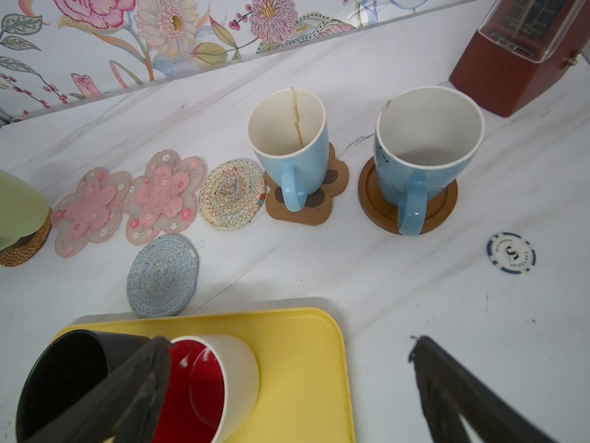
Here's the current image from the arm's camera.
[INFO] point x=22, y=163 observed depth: 49.9 cm
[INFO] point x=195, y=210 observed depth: 36.1 cm
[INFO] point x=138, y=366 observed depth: 7.8 cm
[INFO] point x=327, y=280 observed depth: 29.1 cm
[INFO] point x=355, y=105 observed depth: 37.0 cm
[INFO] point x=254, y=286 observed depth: 30.8 cm
